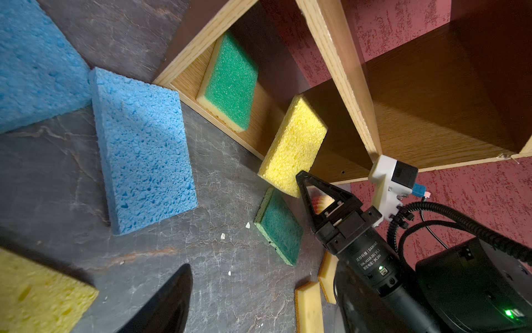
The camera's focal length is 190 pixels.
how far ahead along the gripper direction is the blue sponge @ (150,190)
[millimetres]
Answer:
80 mm
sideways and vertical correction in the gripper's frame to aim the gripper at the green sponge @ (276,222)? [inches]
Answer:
0.9 in right, 5.0 in down
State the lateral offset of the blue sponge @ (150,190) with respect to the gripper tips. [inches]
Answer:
3.9 in left
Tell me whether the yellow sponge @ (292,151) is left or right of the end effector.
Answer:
Right
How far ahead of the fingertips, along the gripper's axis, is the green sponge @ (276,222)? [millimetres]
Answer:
172 mm
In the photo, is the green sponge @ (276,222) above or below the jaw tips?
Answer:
Above
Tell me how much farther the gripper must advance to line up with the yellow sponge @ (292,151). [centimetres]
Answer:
18.7 cm
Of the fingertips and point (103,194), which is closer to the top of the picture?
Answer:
Point (103,194)
